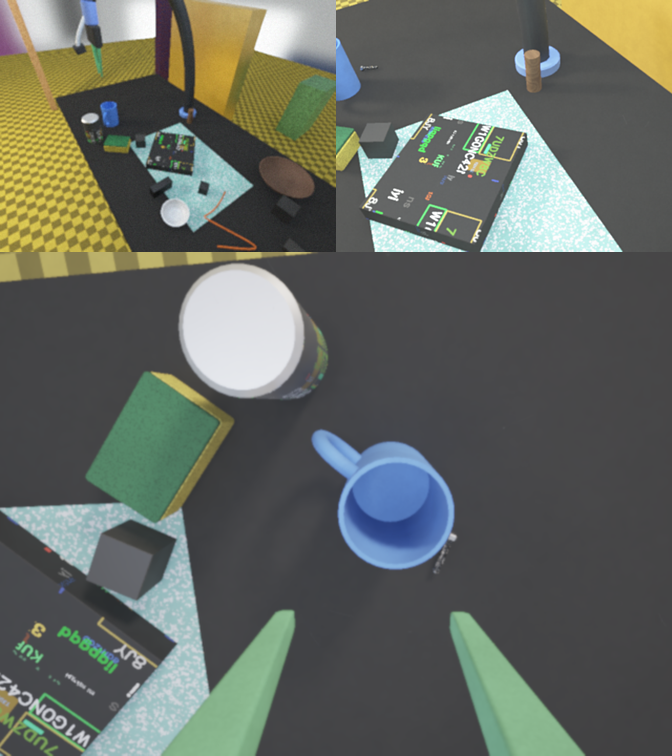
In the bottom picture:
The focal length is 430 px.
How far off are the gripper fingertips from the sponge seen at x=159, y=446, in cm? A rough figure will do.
27 cm from the fingertips.
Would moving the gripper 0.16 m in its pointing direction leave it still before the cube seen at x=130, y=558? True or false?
True.
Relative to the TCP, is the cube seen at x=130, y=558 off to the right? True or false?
False.
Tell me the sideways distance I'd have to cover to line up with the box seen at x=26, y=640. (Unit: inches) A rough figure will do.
12 in to the left, roughly.
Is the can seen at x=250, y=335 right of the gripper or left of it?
Left.
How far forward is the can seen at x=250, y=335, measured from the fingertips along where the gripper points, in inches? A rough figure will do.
6 in more.
